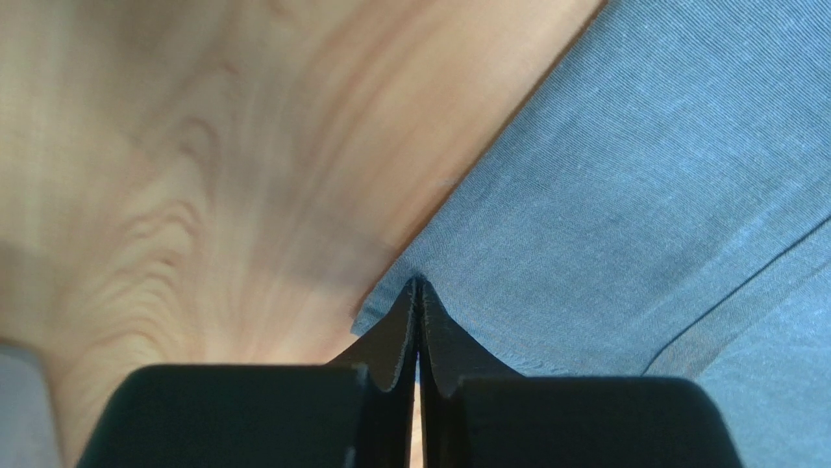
(1) Quick one: is the grey cloth at x=621, y=251 leftward of the tool tip?
Solution: No
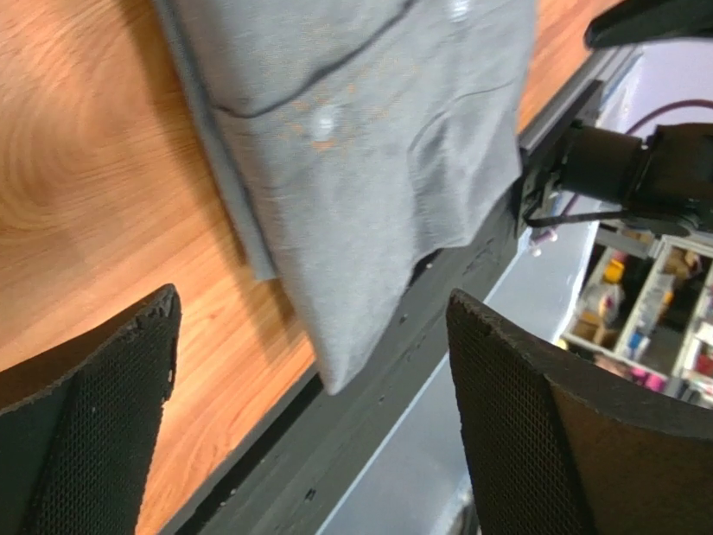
(2) Quick one: is the grey cloth at x=350, y=17 leftward of the tool tip?
Solution: No
